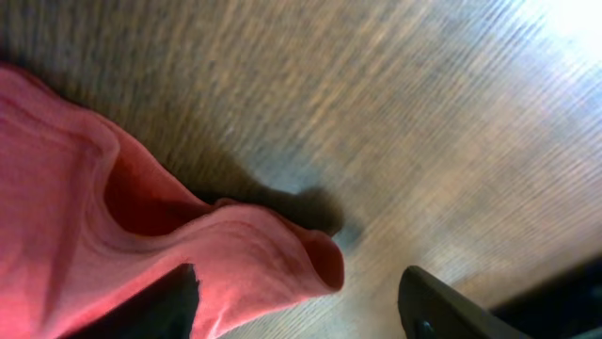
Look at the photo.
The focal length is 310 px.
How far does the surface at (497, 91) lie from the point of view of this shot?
~2.9 in
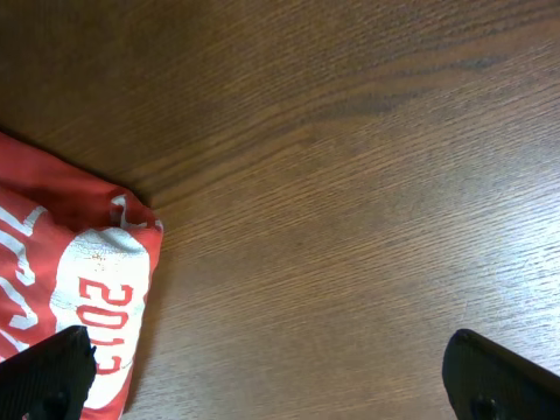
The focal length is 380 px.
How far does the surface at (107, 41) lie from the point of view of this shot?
~8.3 in
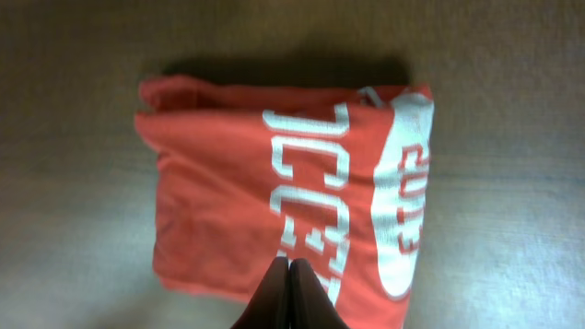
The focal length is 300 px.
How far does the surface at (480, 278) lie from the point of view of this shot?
~8.9 in
